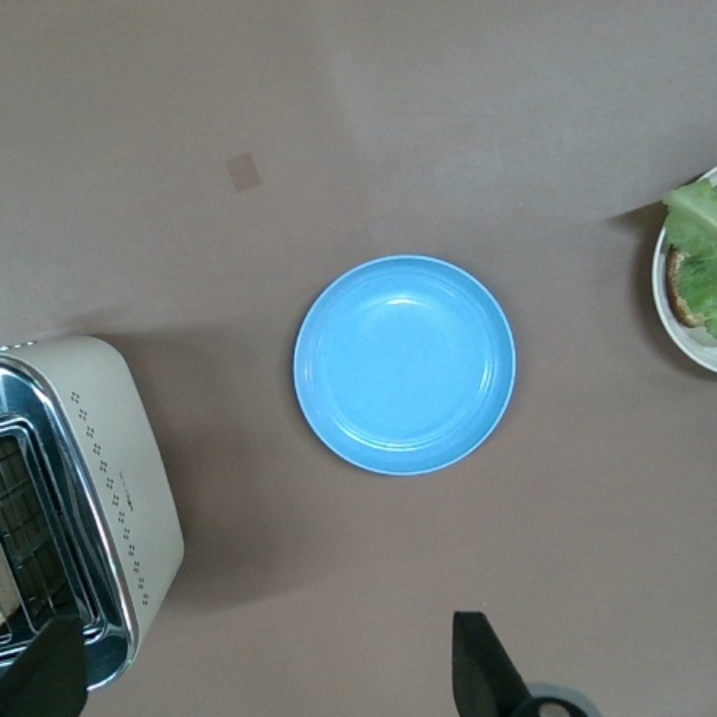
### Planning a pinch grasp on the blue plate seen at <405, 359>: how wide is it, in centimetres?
19.7 centimetres.

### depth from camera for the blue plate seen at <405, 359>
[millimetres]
567 millimetres.

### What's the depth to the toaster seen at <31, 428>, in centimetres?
40.3 centimetres.

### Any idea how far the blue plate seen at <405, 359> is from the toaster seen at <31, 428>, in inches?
12.6 inches.

